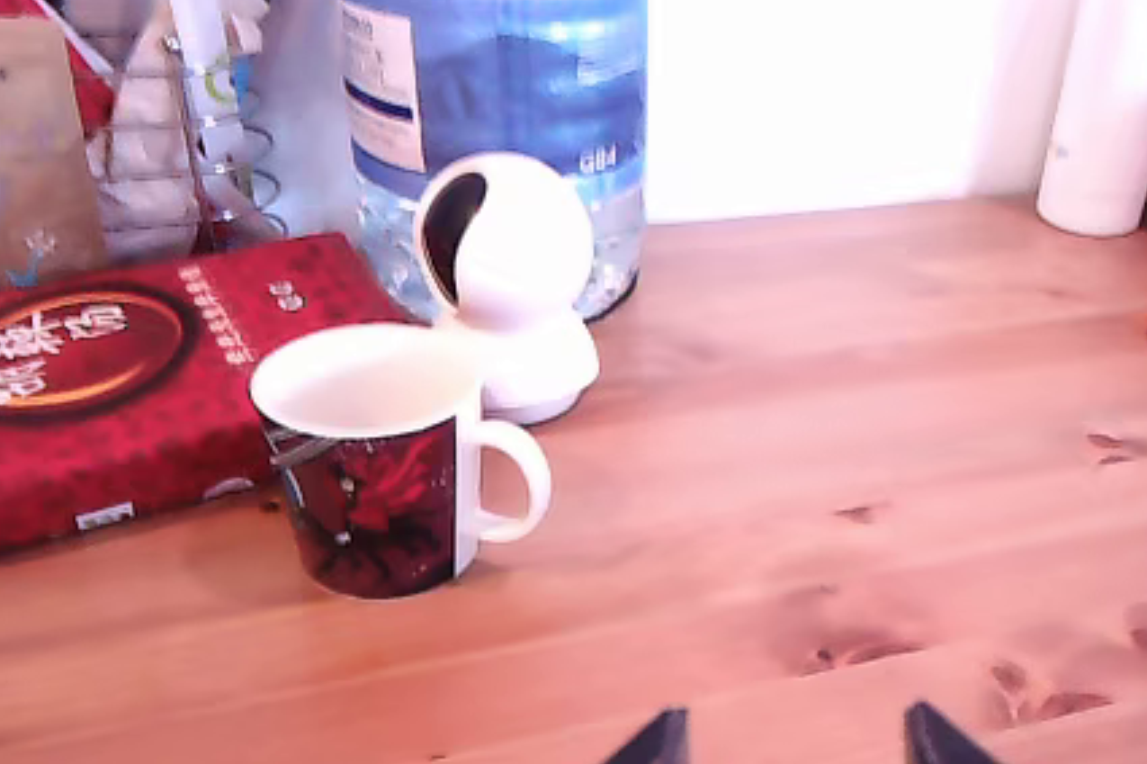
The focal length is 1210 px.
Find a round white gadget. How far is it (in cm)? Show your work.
Pixel: (503, 222)
Edges: (471, 158), (570, 407)
Apparent span = √((570 - 471)² + (407 - 158)²) = 268 px
True span ≈ 11.5 cm
Distance = focal length × true span / apparent span = 1210 × 11.5 / 268 = 51.9 cm
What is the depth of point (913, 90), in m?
0.788
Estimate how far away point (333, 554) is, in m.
0.439
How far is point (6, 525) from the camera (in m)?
0.444
